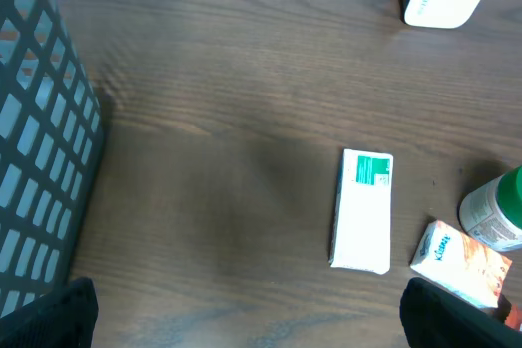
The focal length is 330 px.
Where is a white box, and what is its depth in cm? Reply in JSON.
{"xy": [360, 249], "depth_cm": 30.2}
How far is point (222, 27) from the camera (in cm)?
44.4
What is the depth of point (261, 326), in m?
0.30
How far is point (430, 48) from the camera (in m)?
0.43
